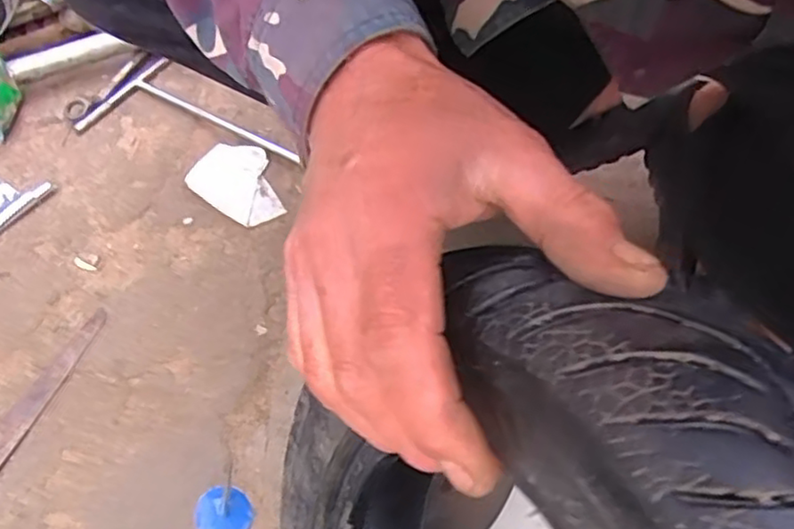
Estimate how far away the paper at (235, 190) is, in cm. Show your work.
Edge pixels: (184, 179), (286, 212)
True span ≈ 10.5 cm
Apparent span = √((286 − 184)² + (212 − 179)²) = 107 px
Focal length ≈ 670 px
Distance = focal length × true span / apparent span = 670 × 10.5 / 107 = 65.7 cm
